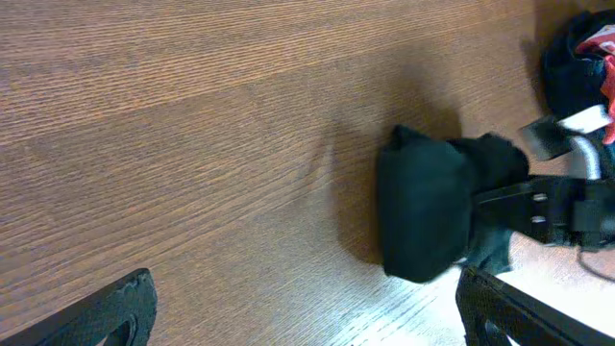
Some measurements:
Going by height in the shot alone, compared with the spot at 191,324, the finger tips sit higher.
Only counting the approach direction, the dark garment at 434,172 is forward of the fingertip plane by 19.5 cm.
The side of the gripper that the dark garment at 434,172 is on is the right.
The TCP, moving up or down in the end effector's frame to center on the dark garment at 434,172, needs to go 5.7 cm down.
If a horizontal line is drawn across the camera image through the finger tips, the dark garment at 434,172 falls above it.
